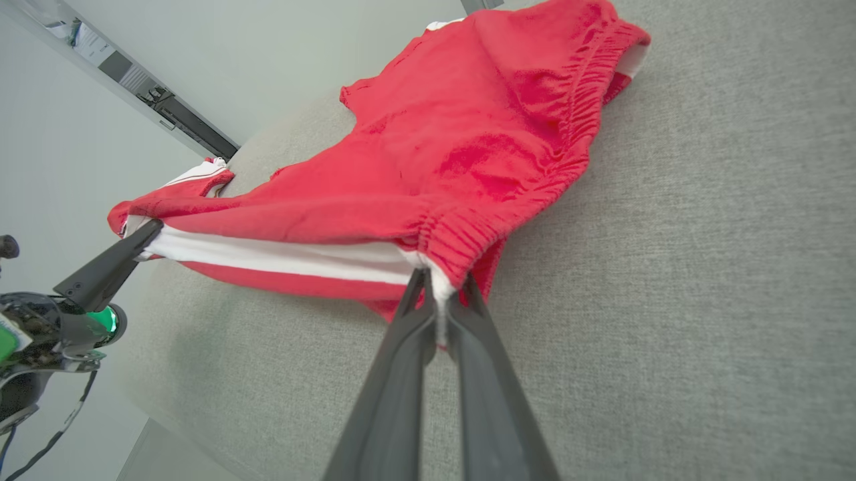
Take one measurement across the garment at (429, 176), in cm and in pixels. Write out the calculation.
Physical size: about 26.9 cm
Endpoints: (242, 285), (643, 54)
Apparent size = sqrt((643 - 242)^2 + (285 - 54)^2) = 463 px
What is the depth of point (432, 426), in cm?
15.3
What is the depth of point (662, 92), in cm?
16.9
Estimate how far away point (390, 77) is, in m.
0.32
